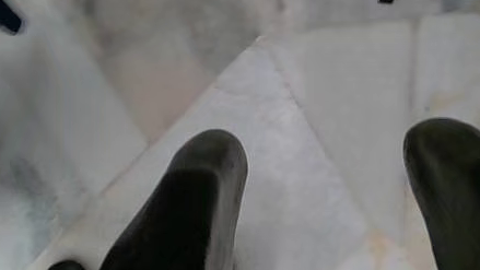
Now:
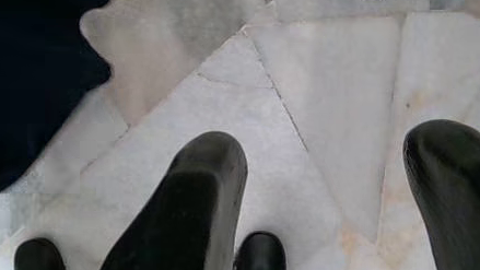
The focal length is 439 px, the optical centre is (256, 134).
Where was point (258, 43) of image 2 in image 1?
[275, 53]
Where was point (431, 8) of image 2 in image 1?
[444, 10]
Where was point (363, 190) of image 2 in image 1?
[388, 195]
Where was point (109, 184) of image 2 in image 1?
[132, 203]
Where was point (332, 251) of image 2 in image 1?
[361, 258]
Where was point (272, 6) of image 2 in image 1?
[286, 15]
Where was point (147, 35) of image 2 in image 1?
[161, 50]
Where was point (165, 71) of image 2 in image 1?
[182, 86]
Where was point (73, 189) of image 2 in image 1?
[95, 211]
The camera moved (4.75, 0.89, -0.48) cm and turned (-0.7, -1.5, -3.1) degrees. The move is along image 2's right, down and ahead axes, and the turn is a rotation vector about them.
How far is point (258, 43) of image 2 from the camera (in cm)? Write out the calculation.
In image 1: (275, 53)
Lens distortion: small
Without the rotation = (275, 53) rotated by (0.7, 1.5, 3.1) degrees = (291, 49)
Shift in x = 291 − 258 = 33 px
Pixels from centre = 291 − 256 = 35 px
Depth = (focal length × move right − pixels from centre × move ahead) ÷ shift = (439 × 4.75 − 35 × (-0.48)) ÷ 33 = (2085.25 − (-16.8)) ÷ 33 = 2102.05 ÷ 33 = 63.7 cm
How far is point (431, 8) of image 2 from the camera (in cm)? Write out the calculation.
In image 1: (444, 10)
Lens distortion: small
Without the rotation = (444, 10) rotated by (0.7, 1.5, 3.1) degrees = (465, 14)
Shift in x = 465 − 431 = 34 px
Pixels from centre = 465 − 256 = 209 px
Depth = (focal length × move right − pixels from centre × move ahead) ÷ shift = (439 × 4.75 − 209 × (-0.48)) ÷ 34 = (2085.25 − (-100.32)) ÷ 34 = 2185.57 ÷ 34 = 64.3 cm
